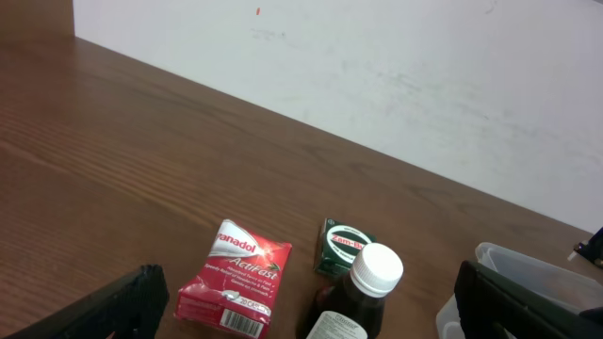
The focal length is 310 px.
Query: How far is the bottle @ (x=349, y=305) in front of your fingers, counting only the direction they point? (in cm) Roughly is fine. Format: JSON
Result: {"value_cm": 7}
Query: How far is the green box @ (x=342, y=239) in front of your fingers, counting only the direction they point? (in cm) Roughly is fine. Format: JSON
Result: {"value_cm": 20}
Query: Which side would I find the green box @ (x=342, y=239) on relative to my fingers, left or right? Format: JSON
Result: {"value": "right"}
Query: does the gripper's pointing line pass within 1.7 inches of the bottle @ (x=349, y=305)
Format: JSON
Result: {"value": false}
